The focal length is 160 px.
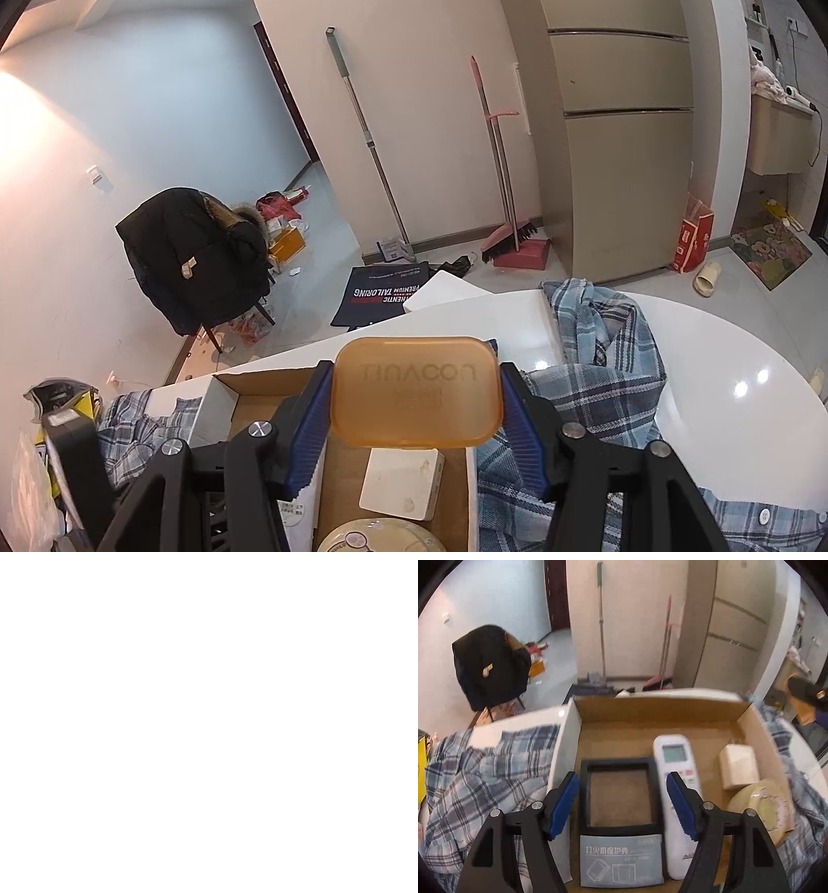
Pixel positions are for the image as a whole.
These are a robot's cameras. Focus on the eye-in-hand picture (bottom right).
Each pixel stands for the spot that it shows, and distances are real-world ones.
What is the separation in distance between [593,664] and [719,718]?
1.393m

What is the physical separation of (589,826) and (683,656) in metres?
1.389

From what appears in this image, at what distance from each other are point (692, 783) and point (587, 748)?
0.378ft

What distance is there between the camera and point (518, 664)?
0.878 m

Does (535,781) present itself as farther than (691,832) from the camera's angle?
Yes

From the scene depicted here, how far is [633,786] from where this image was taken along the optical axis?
0.146 metres

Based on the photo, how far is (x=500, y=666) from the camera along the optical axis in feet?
2.563

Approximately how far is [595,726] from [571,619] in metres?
1.303

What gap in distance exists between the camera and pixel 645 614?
1.006 meters

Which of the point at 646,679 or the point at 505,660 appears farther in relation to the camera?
the point at 646,679

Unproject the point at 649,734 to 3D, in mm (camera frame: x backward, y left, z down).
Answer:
(-180, -31, 2)

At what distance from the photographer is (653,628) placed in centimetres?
110.1

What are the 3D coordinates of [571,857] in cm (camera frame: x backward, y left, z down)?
(-10.1, 4.6, 11.0)

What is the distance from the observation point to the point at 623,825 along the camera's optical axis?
0.406 feet

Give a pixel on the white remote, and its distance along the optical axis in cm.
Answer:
(675, 837), 10.4 cm

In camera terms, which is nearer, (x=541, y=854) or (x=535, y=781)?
(x=541, y=854)

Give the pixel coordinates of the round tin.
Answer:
(761, 805)

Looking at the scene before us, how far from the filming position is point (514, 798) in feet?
0.430

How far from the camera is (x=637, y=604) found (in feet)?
3.077
